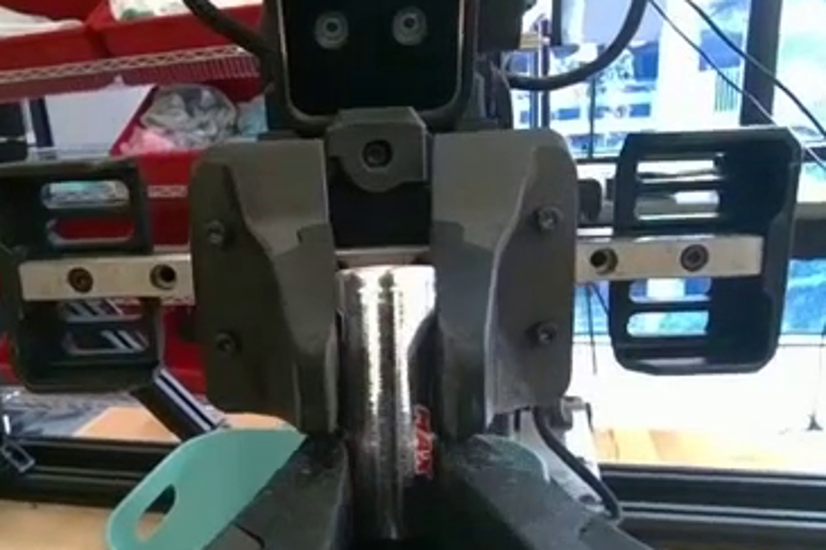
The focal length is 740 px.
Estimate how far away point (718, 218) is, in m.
0.17
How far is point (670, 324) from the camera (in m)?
0.18
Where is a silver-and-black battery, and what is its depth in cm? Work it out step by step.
Pixel: (388, 295)
Edge pixels: (347, 449), (431, 447)
Apparent size = sqrt((431 - 347)^2 + (449 - 447)^2) = 84 px
Real size: about 1.1 cm
Distance = focal length * real size / apparent size = 740 * 1.1 / 84 = 9.7 cm
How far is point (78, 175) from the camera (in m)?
0.17
